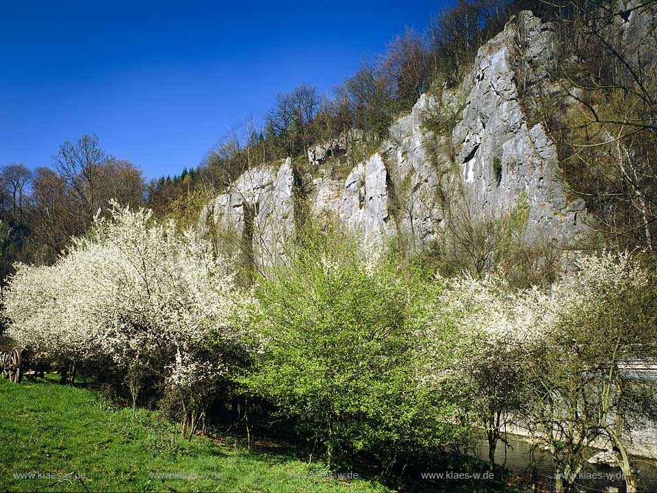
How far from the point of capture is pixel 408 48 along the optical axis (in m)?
53.8

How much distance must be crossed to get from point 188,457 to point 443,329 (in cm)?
726

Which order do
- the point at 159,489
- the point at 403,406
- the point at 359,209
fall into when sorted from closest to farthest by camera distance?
the point at 159,489, the point at 403,406, the point at 359,209

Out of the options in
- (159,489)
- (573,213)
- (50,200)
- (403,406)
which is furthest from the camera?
(50,200)

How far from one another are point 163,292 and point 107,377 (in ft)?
18.9

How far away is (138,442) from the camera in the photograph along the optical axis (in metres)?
10.0

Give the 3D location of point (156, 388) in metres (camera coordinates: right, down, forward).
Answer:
(-5.93, 4.89, 13.75)

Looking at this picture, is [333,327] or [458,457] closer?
[333,327]

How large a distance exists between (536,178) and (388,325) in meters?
25.1

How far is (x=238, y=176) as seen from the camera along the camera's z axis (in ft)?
164

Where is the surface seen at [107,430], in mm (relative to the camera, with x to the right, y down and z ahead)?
(-5836, 4844, 10509)

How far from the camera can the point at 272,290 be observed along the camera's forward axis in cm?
1154

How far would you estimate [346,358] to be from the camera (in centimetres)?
1030

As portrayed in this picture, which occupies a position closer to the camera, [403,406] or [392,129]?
[403,406]

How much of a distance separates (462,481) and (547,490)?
2.57 metres

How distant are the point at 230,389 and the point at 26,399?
20.0ft

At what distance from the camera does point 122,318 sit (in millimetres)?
12682

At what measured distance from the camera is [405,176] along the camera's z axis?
4102 centimetres

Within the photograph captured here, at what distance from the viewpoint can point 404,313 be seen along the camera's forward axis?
11.1 meters

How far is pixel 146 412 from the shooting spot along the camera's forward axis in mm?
12853

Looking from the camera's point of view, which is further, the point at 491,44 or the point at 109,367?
the point at 491,44

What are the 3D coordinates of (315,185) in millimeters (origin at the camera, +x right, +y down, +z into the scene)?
(-1654, -7543, 49424)

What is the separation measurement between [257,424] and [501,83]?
34481mm
